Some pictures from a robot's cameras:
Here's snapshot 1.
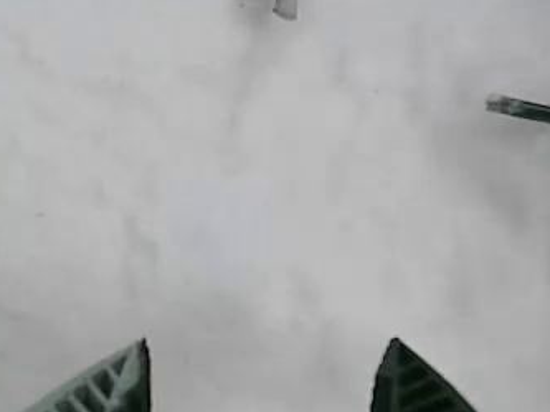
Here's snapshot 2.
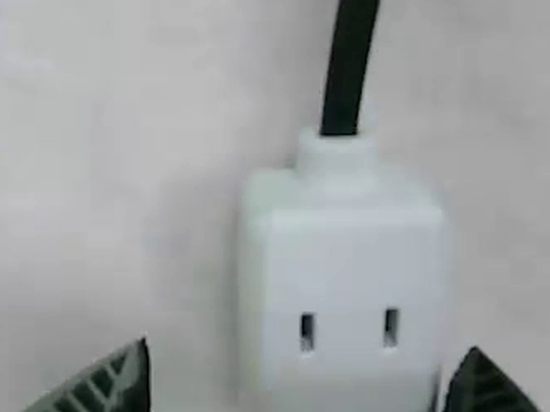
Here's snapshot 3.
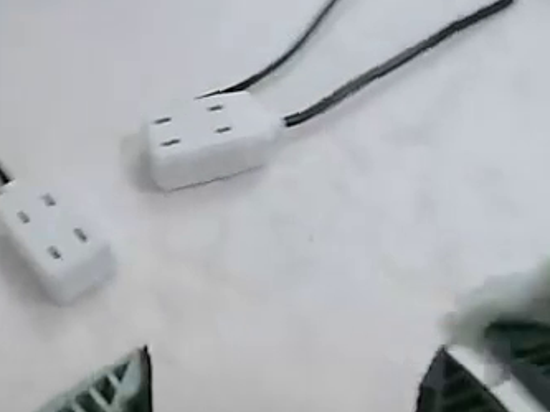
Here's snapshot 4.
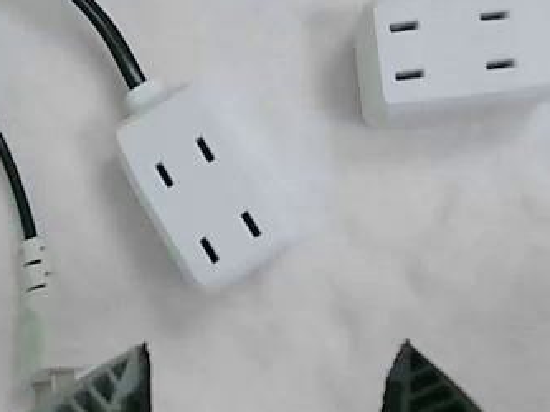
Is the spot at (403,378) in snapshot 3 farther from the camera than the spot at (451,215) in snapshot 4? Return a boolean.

true

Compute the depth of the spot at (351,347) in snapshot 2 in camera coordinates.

approx. 11.3 cm

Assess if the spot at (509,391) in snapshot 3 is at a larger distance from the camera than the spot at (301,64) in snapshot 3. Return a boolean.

false

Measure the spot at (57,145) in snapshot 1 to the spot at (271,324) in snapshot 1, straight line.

approx. 6.8 cm

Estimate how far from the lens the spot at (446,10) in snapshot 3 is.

approx. 35.8 cm

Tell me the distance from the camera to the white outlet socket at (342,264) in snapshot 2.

approx. 10.9 cm

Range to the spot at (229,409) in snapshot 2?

approx. 13.7 cm

